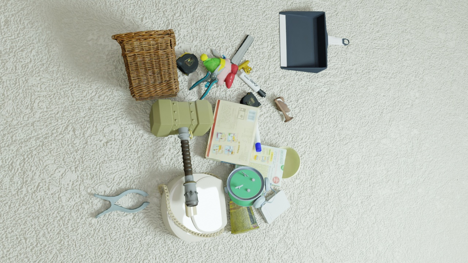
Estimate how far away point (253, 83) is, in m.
1.227
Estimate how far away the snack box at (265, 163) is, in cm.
118.0
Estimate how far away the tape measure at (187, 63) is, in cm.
114.8
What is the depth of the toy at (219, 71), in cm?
116.7
